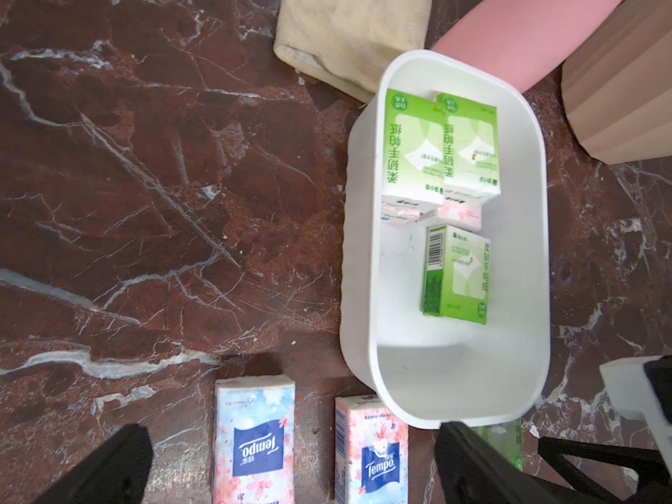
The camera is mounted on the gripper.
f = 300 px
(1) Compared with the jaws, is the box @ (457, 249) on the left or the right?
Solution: right
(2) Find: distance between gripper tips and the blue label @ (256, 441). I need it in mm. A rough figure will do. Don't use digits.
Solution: one hundred eleven millimetres
